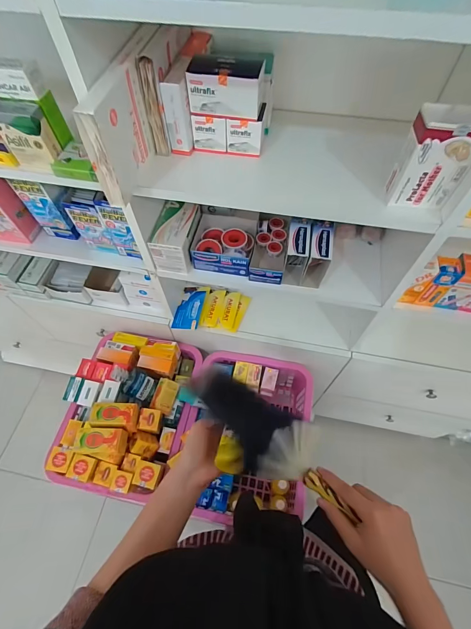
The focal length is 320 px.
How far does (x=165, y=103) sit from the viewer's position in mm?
460

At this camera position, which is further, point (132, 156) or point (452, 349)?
point (452, 349)

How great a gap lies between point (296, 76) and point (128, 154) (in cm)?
33.4

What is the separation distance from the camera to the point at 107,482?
71.6 cm

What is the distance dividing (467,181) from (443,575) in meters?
1.468

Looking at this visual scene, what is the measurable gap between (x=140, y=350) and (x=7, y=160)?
515 mm

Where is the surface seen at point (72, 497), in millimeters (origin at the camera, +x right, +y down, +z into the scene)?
(-805, 906, 1570)

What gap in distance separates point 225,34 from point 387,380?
0.971 m

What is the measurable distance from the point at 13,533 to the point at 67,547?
283 millimetres

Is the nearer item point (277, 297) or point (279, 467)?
point (279, 467)

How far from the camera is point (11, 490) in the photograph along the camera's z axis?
136.7 cm

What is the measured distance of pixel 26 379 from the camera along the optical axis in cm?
145.6

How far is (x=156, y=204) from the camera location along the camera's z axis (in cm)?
66.7

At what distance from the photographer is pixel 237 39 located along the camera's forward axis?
525 millimetres

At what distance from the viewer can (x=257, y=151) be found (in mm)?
514

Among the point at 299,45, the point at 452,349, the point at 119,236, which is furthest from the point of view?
the point at 452,349

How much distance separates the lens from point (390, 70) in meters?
0.493

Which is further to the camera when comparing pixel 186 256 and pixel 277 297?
pixel 277 297

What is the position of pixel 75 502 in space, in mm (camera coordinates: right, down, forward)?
(-793, 930, 1572)

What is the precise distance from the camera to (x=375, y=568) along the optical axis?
1.143 feet

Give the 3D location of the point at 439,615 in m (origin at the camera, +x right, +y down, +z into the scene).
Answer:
(0.209, 0.309, 0.326)

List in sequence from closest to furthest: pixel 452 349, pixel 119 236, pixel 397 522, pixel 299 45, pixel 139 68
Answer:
pixel 397 522 → pixel 139 68 → pixel 299 45 → pixel 119 236 → pixel 452 349

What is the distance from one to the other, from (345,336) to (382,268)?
0.226 m
